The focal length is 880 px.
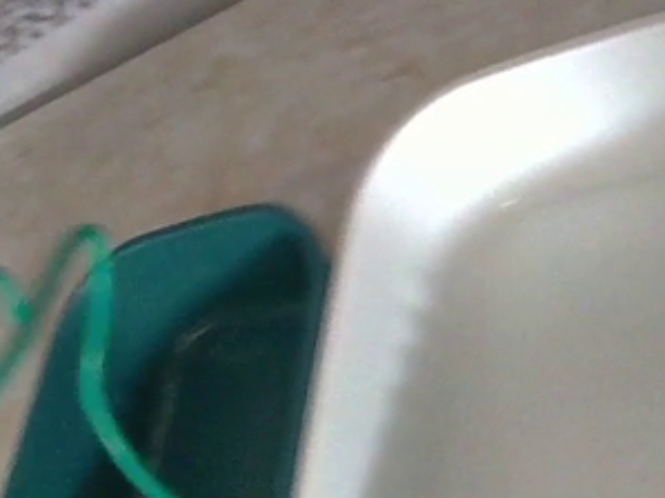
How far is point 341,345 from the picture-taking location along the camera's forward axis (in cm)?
28.6

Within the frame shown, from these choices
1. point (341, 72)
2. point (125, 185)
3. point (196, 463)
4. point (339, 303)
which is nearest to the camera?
point (339, 303)

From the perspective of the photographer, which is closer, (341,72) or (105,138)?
(341,72)

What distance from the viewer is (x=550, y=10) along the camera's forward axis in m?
0.38

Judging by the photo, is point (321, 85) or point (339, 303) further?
point (321, 85)

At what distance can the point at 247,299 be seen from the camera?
15.75 inches

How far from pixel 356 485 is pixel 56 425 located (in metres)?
0.17

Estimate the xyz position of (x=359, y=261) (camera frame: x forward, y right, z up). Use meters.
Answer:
(0.299, 0.009, -0.004)

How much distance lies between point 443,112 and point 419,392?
0.10m

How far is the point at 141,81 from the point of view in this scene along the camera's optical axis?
0.60 meters

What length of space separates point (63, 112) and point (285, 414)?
0.39 meters

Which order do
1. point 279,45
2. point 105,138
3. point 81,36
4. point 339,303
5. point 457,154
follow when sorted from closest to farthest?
point 339,303 < point 457,154 < point 279,45 < point 105,138 < point 81,36

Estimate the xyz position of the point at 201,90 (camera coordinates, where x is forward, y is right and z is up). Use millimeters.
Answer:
(540, -81, 98)

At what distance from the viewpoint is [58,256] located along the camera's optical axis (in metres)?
0.56

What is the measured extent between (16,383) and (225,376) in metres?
0.19

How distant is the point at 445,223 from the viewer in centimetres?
32.9

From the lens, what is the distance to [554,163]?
0.32 metres

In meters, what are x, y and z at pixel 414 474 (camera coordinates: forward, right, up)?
(0.299, 0.028, -0.077)

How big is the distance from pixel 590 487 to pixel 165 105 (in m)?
0.38

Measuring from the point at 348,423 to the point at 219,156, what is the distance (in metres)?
0.25

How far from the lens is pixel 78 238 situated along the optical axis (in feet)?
1.77

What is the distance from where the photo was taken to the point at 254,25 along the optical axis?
0.54 m

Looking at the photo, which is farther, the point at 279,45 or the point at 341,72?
the point at 279,45
